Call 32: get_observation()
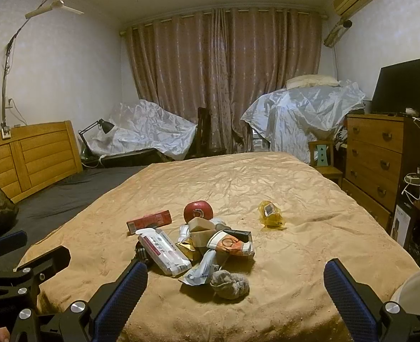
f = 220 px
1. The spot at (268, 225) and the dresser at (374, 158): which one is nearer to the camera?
The spot at (268, 225) is closest.
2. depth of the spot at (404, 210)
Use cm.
Depth: 83.8 cm.
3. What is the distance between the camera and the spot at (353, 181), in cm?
153.9 cm, roughly.
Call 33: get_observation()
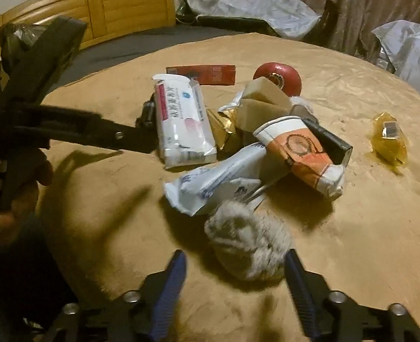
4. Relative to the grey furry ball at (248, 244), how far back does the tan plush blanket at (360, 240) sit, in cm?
The tan plush blanket at (360, 240) is 2.8 cm farther back.
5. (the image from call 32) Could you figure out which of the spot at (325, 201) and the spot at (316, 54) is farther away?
The spot at (316, 54) is deeper.
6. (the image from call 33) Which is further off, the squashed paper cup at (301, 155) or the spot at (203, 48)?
The spot at (203, 48) is the more distant one.
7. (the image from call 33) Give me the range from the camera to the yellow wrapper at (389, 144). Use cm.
Close to 21.5 cm.
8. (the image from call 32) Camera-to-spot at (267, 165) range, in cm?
118.6 cm.
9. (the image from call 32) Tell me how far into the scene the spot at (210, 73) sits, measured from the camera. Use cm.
Somewhere near 253.7 cm.
